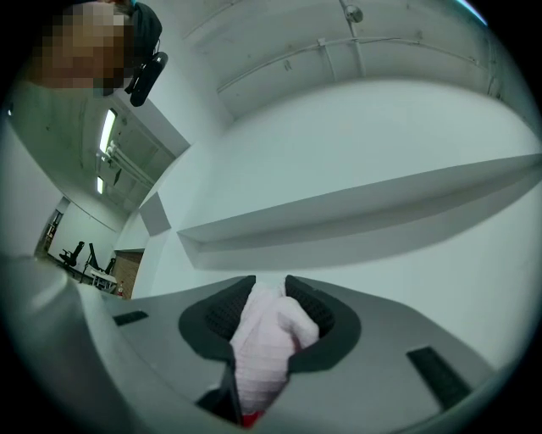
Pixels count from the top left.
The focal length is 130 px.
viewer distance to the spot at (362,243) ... 0.34 metres
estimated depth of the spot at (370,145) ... 0.30 metres
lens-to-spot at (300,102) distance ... 0.77 metres
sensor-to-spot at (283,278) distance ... 0.39 metres
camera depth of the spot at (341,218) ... 0.39 metres
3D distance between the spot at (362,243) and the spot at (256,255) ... 0.37 metres
